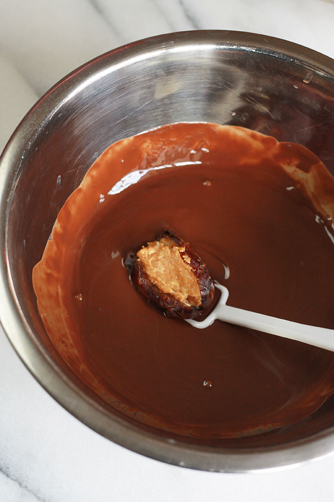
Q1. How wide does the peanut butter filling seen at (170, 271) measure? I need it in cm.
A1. Approx. 2.1 cm

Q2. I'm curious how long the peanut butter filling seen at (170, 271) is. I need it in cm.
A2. Approx. 3.8 cm

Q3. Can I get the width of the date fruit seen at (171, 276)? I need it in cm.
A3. Approx. 3.2 cm

